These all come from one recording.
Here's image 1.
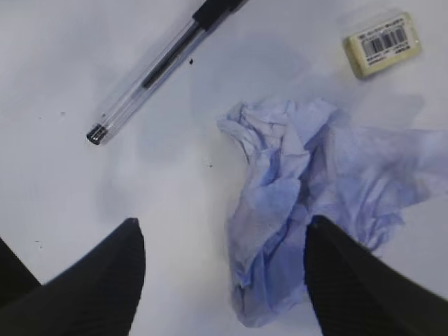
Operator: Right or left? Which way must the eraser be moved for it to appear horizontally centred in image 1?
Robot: Left.
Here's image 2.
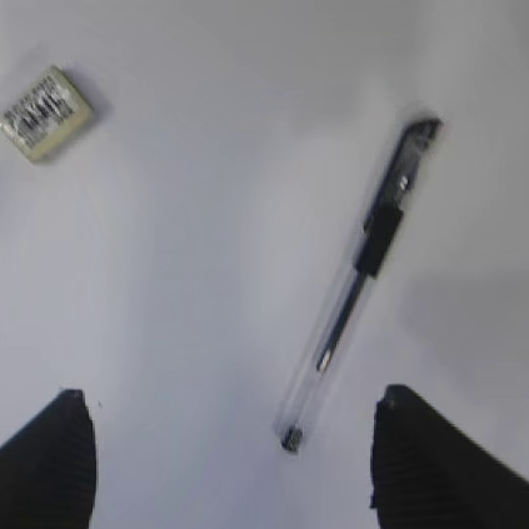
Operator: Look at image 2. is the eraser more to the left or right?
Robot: Left.
